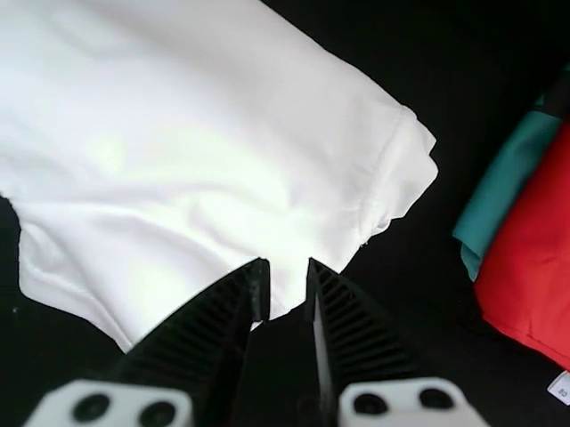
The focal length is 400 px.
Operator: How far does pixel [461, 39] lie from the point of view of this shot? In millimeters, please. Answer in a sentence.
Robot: Pixel [461, 39] sits 192 millimeters from the camera.
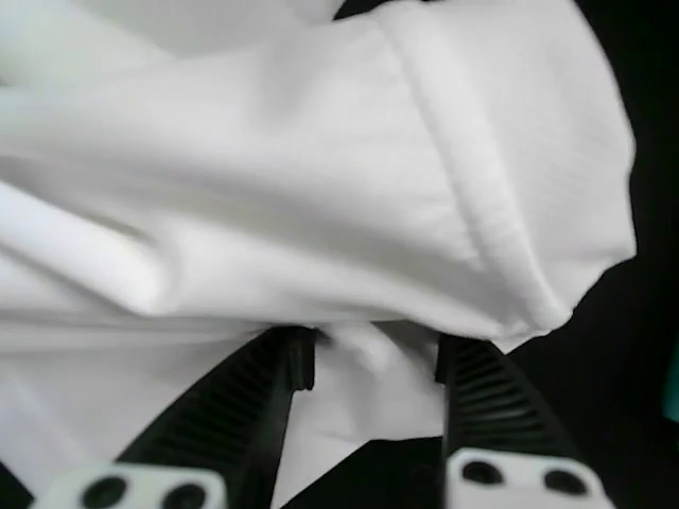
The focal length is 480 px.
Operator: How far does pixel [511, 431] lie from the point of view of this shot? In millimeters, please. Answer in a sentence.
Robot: Pixel [511, 431] sits 87 millimeters from the camera.
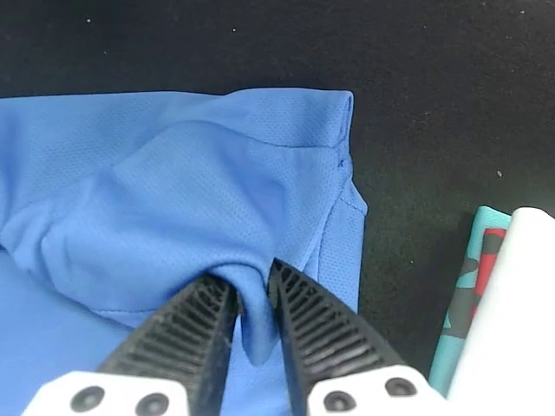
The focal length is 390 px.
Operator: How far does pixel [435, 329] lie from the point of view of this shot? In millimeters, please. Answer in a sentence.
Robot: Pixel [435, 329] sits 177 millimeters from the camera.
